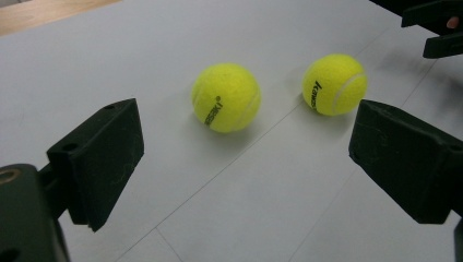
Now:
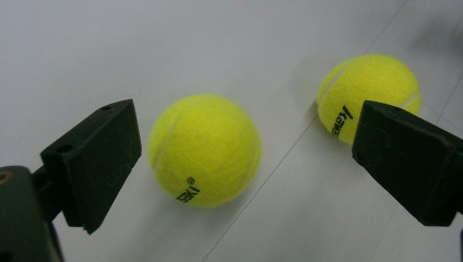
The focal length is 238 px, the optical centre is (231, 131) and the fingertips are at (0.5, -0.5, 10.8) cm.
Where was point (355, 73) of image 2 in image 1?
[322, 62]
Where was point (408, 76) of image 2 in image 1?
[355, 63]
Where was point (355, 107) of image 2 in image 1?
[322, 80]
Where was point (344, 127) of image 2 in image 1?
[318, 96]
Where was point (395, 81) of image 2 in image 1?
[346, 64]
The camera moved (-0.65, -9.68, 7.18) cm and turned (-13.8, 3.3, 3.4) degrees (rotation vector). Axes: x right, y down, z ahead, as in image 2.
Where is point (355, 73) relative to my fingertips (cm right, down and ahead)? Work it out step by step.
Same point in image 1: (322, 62)
Lens distortion: small
Corrected for the turn = (322, 62) rotated by (13.8, -3.3, -3.4) degrees = (309, -10)
Disparity in y = -10 - 73 = -83 px
Pixels from centre = -10 - 131 = -141 px
Depth = (focal length * move down - pixels from centre * move ahead) / disparity = (238 * (-9.68) - (-141) * 7.18) / (-83) = (-2303.84 - (-1012.38)) / (-83) = -1291.46 / (-83) = 15.6 cm
Right of the camera = (x - centre x) * depth / focal length = (355 - 231) * 15.6 / 238 = 8.1 cm
Down from the camera = (y - centre y) * depth / focal length = (73 - 131) * 15.6 / 238 = -3.8 cm
Offset = (right, down, depth) - fingertips = (8.1, -3.8, 15.6) - (0.5, -0.5, 10.8) = (7.6, -3.3, 4.8) cm
Between the fingers? no
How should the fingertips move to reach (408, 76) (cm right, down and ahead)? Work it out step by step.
Same point in image 1: (355, 63)
Lens distortion: small
Corrected for the turn = (355, 63) rotated by (13.8, -3.3, -3.4) degrees = (344, -10)
Disparity in y = -10 - 76 = -86 px
Pixels from centre = -10 - 131 = -141 px
Depth = (focal length * move down - pixels from centre * move ahead) / disparity = (238 * (-9.68) - (-141) * 7.18) / (-86) = (-2303.84 - (-1012.38)) / (-86) = -1291.46 / (-86) = 15.0 cm
Right of the camera = (x - centre x) * depth / focal length = (408 - 231) * 15.0 / 238 = 11.2 cm
Down from the camera = (y - centre y) * depth / focal length = (76 - 131) * 15.0 / 238 = -3.5 cm
Offset = (right, down, depth) - fingertips = (11.2, -3.5, 15.0) - (0.5, -0.5, 10.8) = (10.7, -3.0, 4.2) cm
Between the fingers? no
